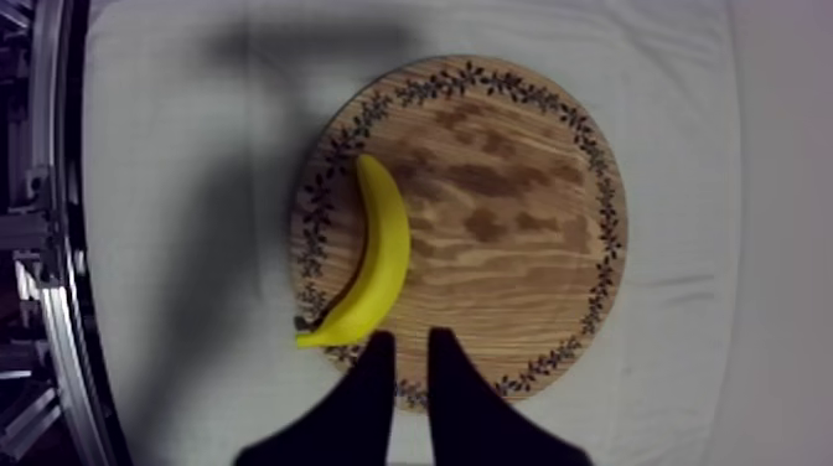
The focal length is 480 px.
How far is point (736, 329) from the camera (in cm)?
51.3
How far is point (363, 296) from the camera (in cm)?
33.3
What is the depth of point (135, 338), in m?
0.320
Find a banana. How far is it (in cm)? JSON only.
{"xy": [377, 254], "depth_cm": 33.7}
